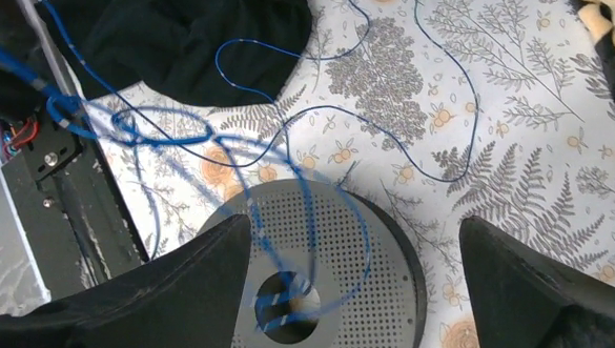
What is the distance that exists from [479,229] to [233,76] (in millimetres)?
358

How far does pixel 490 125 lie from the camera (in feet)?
1.24

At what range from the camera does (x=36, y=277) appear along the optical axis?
535mm

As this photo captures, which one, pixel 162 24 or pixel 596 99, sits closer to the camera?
pixel 596 99

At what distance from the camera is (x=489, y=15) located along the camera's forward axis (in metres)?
0.39

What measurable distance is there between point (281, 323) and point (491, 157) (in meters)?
0.23

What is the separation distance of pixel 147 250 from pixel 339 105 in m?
0.25

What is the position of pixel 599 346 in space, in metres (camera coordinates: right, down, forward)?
(0.041, 0.024, 0.060)

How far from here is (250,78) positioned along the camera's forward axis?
0.44m

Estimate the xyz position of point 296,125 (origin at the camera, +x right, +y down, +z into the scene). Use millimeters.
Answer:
(-9, -47, 446)

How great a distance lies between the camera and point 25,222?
0.55 meters

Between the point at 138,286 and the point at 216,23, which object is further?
the point at 216,23

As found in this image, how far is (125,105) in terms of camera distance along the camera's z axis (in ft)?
1.73

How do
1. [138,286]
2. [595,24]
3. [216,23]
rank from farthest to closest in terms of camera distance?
[216,23] > [595,24] > [138,286]

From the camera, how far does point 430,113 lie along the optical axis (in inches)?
15.70

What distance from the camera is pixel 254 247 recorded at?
372 mm

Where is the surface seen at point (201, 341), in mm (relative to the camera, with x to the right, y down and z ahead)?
(-24, 38, 107)

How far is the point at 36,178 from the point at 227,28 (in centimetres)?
29.5

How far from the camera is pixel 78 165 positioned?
21.20 inches

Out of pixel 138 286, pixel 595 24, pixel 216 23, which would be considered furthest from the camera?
pixel 216 23

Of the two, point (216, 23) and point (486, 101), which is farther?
point (216, 23)

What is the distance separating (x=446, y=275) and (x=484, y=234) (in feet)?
0.90

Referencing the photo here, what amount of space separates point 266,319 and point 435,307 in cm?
14.1
